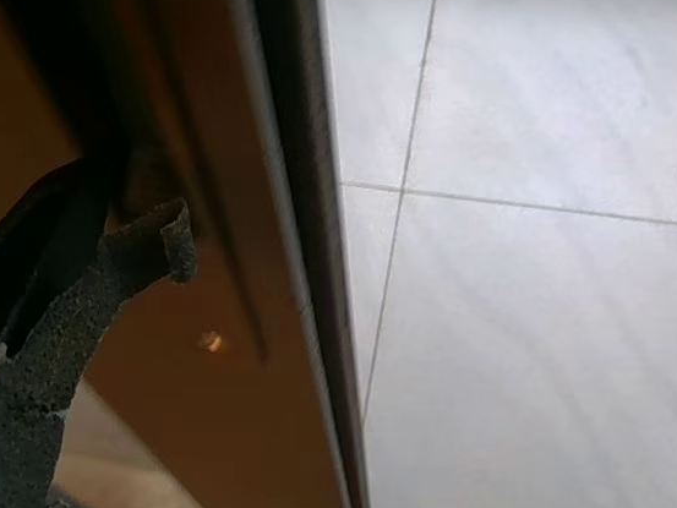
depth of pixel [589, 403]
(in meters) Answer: Looks like 1.20 meters.
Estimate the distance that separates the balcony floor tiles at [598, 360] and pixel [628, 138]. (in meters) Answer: It's about 0.42 meters.
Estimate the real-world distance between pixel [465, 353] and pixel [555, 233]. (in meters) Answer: Estimated: 0.26 meters.
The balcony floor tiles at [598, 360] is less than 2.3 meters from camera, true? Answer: Yes.
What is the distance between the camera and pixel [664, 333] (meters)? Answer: 1.24 meters or so.
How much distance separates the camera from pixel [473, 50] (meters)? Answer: The depth is 1.48 meters.
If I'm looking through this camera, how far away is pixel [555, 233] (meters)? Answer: About 1.32 meters.
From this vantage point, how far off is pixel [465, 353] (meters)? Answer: 1.24 meters, roughly.
